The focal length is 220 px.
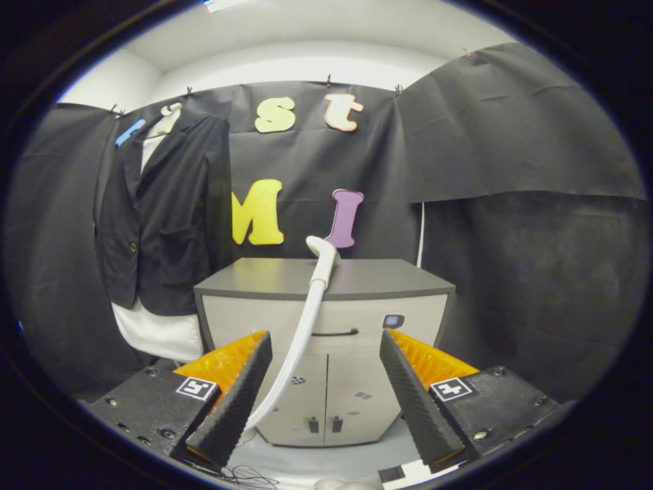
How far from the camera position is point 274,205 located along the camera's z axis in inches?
31.86

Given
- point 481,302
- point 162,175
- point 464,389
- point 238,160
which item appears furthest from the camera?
point 238,160

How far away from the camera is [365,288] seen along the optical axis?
39.4 centimetres

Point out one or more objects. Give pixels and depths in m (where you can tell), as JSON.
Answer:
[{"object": "grey cabinet", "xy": [331, 381], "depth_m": 0.407}, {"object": "white garment", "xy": [161, 333], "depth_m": 0.399}, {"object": "thin white cable", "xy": [421, 235]}, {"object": "dark jacket", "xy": [164, 218], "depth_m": 0.392}]

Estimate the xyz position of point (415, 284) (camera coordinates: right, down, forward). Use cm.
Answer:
(17.9, 9.0, 41.1)

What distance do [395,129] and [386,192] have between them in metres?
0.317

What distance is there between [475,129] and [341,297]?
2.113ft

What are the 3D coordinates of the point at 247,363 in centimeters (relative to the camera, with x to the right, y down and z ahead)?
(-4.3, 7.3, 9.7)

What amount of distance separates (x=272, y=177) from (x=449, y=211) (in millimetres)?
667

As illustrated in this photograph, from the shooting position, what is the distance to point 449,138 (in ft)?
1.767

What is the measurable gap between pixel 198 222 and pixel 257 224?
0.376 metres

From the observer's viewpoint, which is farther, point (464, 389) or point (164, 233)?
point (164, 233)

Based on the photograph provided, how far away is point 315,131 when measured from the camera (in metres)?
0.762

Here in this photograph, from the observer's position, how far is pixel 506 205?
44.5 centimetres

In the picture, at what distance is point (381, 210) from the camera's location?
2.693ft

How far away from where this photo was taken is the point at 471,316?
0.582 metres

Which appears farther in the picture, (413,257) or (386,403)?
(413,257)

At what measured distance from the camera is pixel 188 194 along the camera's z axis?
42.2 cm
